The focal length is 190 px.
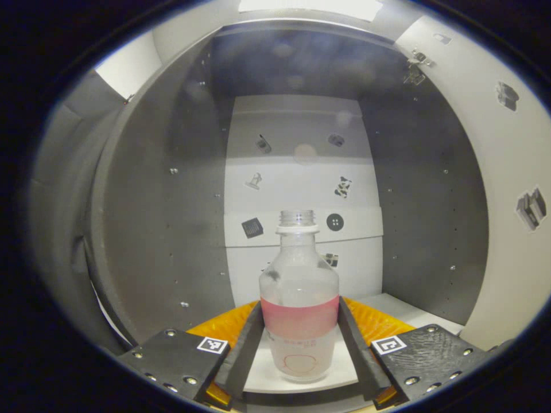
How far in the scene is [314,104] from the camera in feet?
1.50

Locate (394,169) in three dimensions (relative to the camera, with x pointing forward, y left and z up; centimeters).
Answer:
(32.4, -25.2, 9.2)

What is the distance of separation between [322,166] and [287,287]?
1.211 ft

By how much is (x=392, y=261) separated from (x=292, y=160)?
35.4cm

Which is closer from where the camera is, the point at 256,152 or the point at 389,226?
the point at 389,226

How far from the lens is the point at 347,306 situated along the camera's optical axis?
4.26 inches

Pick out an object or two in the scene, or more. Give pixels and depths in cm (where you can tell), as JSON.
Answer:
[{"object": "open cabinet door", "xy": [513, 189]}, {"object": "white shelf", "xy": [416, 312], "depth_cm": 20.5}]

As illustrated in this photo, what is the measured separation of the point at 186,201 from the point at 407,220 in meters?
0.38

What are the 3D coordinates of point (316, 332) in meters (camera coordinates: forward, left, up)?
(0.096, -0.025, -0.100)

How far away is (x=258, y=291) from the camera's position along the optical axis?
36.4 cm

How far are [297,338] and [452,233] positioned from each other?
26.1cm

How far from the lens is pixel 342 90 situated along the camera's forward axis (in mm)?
415

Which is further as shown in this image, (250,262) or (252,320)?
(250,262)

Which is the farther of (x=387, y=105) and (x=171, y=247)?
(x=387, y=105)

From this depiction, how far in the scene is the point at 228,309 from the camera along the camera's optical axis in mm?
312

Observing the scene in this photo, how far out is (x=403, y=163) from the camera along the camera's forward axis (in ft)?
0.95

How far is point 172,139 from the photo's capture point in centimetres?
17.4

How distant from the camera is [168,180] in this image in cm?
17.4
